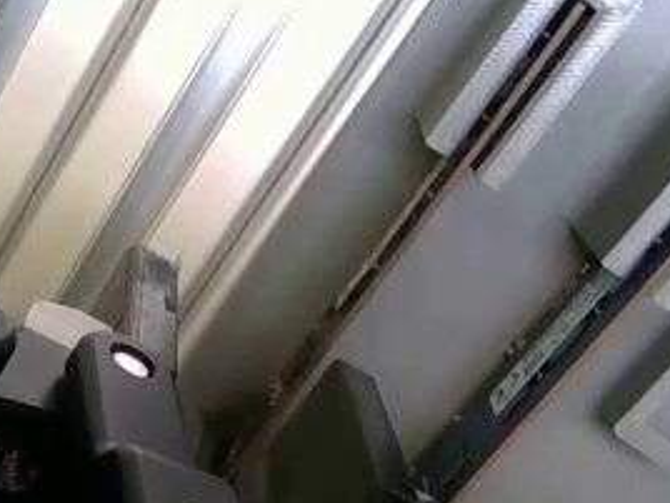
estimated 3D distance, the spot at <546, 198> to the spot at <473, 419>:
4.4 cm
estimated 3D distance, the spot at <461, 233> to the spot at <123, 246>:
6.6 cm
estimated 3D distance, the spot at <601, 444> to the spot at <311, 334>:
6.2 cm
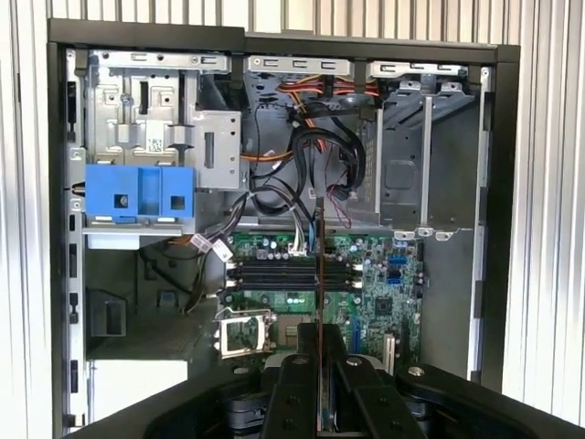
estimated 3D distance, the spot at <277, 393> to the spot at <292, 16>:
45.3 cm
estimated 3D distance, the spot at <485, 67> to the spot at <101, 219>:
32.6 cm
estimated 3D distance, the spot at <266, 91> to the spot at <79, 59>:
16.4 cm
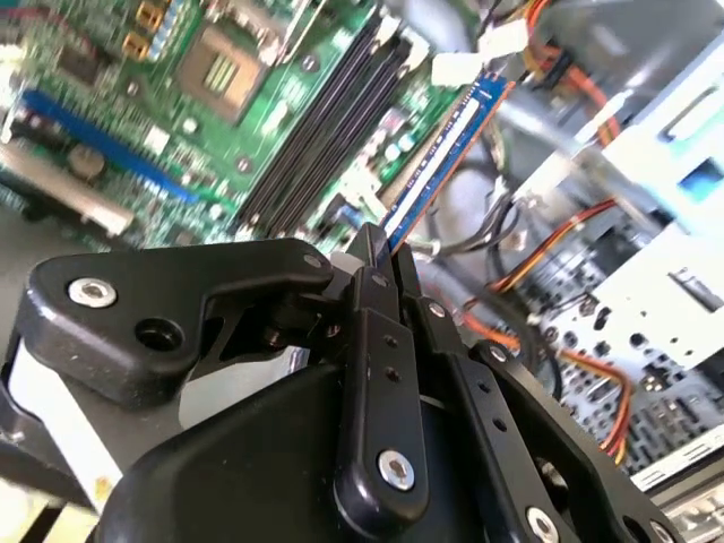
estimated 3D distance, the spot at <542, 429> to the spot at <334, 492>:
5.4 cm
estimated 3D distance, the spot at <344, 87> to the spot at <699, 503>:
27.4 cm
estimated 3D distance, the spot at <43, 320> to the spot at <656, 311>:
18.6 cm
